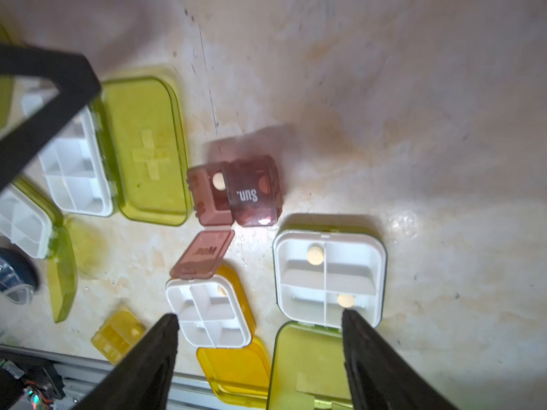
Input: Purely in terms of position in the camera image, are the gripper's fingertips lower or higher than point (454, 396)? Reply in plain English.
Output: In the camera image, the gripper's fingertips appear higher than point (454, 396).
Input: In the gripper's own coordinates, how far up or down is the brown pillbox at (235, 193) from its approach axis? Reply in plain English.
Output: From the hand camera's perspective, the brown pillbox at (235, 193) is offset from the gripper centerline by 29 millimeters up.
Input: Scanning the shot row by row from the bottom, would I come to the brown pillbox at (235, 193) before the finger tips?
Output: No.
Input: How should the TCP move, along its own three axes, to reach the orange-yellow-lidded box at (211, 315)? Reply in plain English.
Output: In the end effector's own frame, reaching the orange-yellow-lidded box at (211, 315) takes a move of 39 millimeters left, 77 millimeters down and 68 millimeters forward.
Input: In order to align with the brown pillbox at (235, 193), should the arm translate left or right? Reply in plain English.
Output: To center on the brown pillbox at (235, 193), the arm must translate left.
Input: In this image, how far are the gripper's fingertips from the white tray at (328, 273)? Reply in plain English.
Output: The gap between the jaw tips and the white tray at (328, 273) is about 72 millimeters.
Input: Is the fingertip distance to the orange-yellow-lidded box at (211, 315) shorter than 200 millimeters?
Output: yes
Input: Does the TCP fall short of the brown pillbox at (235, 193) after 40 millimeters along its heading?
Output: yes
